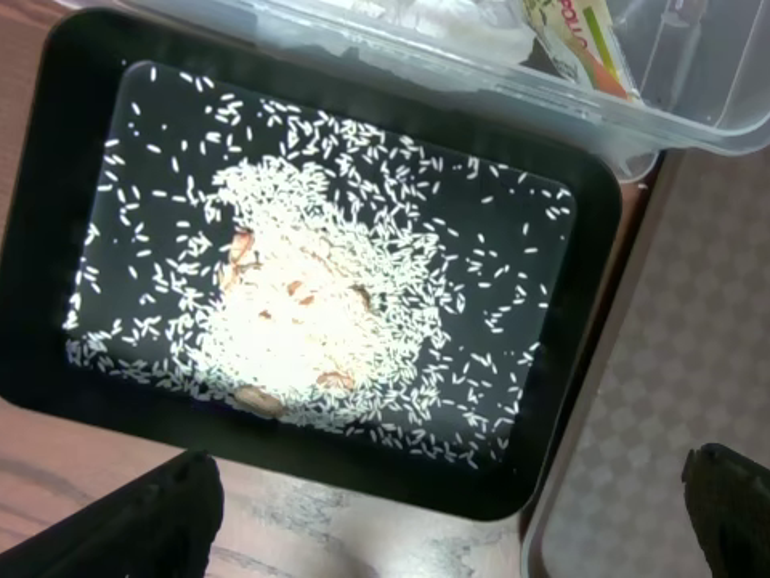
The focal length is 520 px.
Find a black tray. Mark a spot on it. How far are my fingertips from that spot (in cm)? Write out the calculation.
Where the fingertips would meet: pixel (444, 474), depth ~ 9.5 cm
Black tray: pixel (101, 40), depth ~ 24.3 cm
Ahead = object depth - fingertip depth = 24.3 - 9.5 = 14.8 cm
Right of the fingertips ~ -16.3 cm
Down from the fingertips ~ -15.1 cm
Distance = sqrt(ahead**2 + right**2 + down**2) = sqrt(14.8**2 + (-16.3)**2 + (-15.1)**2) = 26.7 cm
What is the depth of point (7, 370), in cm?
24.9
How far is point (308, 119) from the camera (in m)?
0.273
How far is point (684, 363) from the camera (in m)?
0.296
